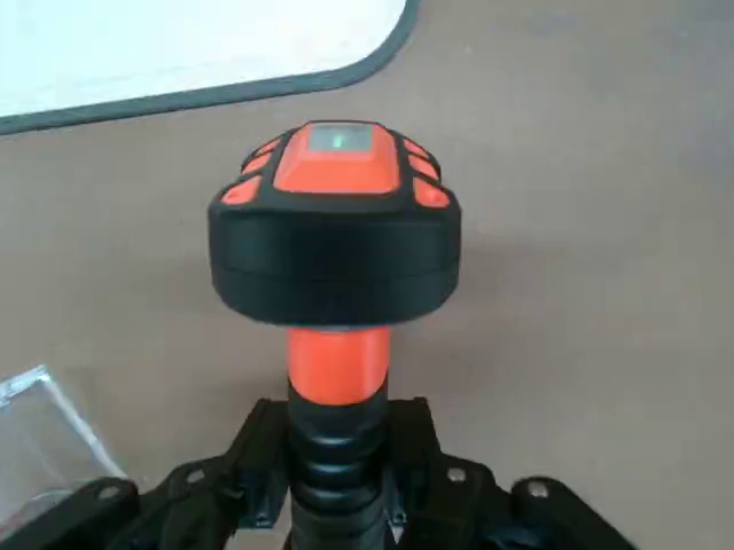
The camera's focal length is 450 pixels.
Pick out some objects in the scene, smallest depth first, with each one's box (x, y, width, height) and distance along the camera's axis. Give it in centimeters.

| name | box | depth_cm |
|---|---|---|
| white board | [0, 0, 409, 118] | 20.5 |
| clear plastic container | [0, 366, 125, 174] | 23.9 |

